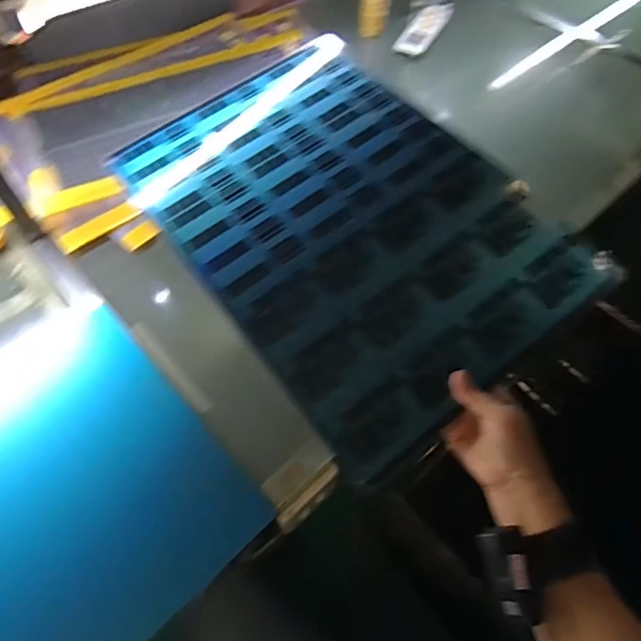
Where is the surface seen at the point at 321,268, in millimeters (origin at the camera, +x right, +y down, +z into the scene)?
(1, -54, 506)

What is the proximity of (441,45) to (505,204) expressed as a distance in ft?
3.37

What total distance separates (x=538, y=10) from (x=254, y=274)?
4.791ft

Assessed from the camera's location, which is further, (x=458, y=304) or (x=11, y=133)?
(x=11, y=133)

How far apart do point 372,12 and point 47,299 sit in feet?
2.56

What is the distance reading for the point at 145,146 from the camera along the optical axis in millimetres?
602

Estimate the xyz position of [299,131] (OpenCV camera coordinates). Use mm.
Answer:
(-26, -230, 592)

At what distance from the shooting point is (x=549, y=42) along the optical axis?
138.4cm

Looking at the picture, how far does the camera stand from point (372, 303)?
1.586 ft

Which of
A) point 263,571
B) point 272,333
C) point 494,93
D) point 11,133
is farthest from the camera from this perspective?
point 494,93

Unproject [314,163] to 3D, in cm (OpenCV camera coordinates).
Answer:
(-0.7, -18.3, 56.8)

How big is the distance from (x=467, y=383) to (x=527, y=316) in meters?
0.10

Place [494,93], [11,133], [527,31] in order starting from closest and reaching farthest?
[11,133] → [494,93] → [527,31]

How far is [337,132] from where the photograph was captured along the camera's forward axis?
58.5cm

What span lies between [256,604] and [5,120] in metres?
0.81

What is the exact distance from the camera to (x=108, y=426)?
66.0 cm

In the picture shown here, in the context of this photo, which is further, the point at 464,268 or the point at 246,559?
the point at 246,559

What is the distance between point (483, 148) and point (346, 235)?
0.72m

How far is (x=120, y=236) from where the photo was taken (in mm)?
682

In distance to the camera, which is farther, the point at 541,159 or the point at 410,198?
the point at 541,159

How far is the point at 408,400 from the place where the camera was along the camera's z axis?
1.508ft

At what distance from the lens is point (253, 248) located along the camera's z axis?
1.718ft

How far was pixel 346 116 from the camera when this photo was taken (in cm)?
59.7
